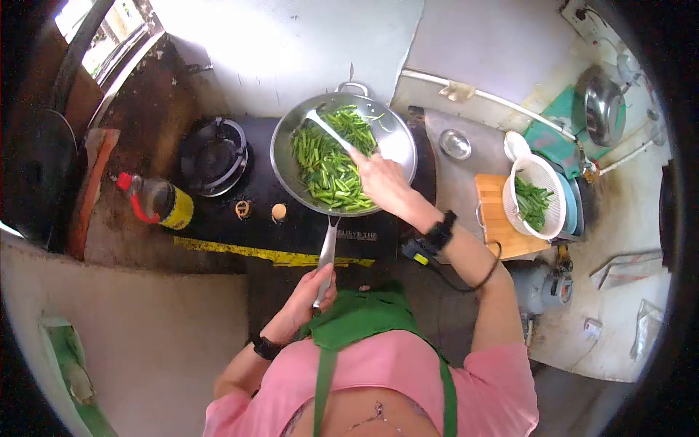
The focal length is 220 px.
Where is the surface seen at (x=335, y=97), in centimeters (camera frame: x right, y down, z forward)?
(0.1, -32.9, 55.8)

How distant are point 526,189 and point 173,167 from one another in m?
1.106

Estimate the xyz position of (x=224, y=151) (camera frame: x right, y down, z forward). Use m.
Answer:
(-0.326, -0.192, 0.581)

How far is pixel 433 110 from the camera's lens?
0.664m

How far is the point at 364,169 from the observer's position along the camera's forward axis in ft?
1.195

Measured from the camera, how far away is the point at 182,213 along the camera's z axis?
48.7cm

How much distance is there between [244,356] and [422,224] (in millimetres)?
378

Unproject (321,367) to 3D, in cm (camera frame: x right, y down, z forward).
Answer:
(-1.5, 17.2, 21.2)

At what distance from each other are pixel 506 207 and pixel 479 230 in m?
0.117

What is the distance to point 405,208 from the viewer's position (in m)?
0.330

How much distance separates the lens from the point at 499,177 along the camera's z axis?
59.6 centimetres

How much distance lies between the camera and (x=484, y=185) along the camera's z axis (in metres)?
0.599

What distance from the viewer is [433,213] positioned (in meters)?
0.318

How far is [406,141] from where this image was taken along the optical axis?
1.716 feet

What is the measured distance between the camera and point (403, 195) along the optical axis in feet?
1.096
